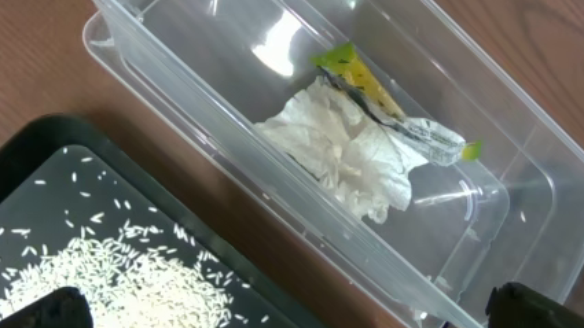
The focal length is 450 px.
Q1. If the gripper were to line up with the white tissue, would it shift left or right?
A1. Right

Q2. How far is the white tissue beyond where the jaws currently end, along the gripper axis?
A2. 196 mm

